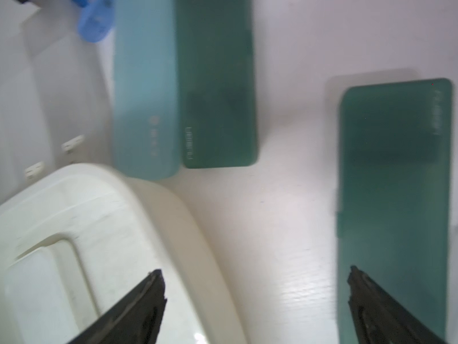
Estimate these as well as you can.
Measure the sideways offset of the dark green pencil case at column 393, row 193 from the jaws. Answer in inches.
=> right by 4.0 inches
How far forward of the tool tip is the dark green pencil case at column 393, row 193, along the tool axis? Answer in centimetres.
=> 5.5 centimetres
